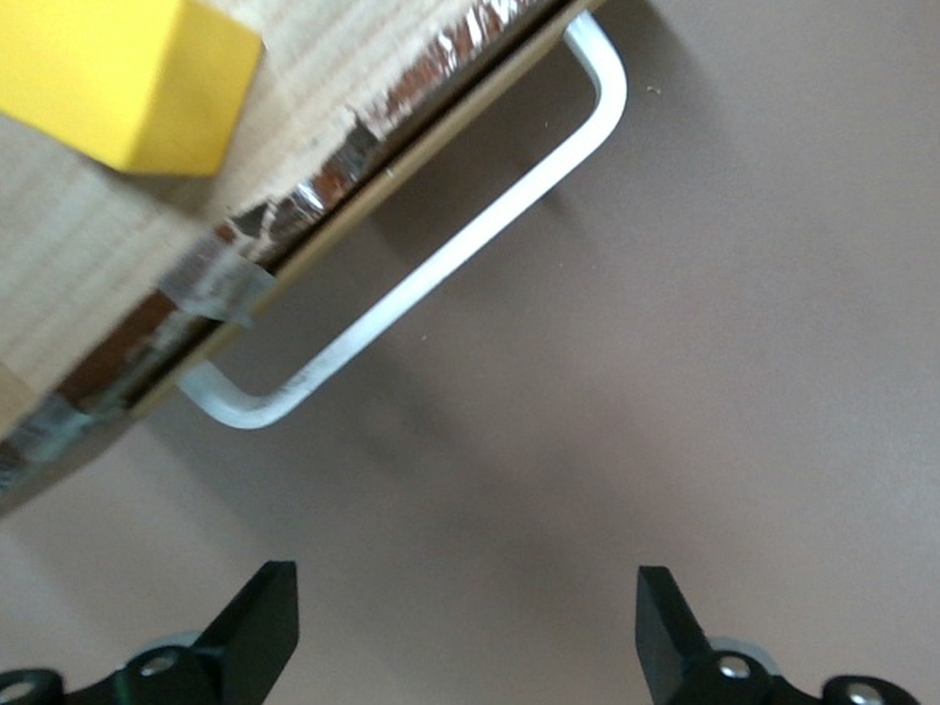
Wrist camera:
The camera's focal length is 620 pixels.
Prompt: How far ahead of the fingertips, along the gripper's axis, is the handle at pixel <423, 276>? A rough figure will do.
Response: Approximately 3 centimeters

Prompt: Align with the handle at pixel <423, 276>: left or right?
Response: Left

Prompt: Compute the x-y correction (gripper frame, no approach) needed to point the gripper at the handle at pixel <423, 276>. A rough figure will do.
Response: Left by 1 centimeter and up by 8 centimeters

